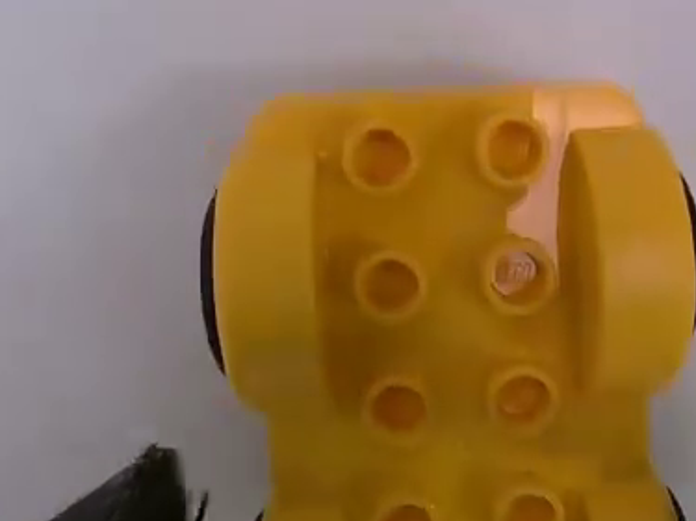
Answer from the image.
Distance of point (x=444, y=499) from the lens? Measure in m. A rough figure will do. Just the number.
0.09
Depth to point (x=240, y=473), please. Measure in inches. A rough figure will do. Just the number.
5
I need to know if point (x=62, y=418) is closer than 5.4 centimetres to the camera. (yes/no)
no
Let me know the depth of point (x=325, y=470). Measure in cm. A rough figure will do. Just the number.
9
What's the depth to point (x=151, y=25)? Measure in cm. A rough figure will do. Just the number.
11
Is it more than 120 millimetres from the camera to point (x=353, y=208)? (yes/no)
no
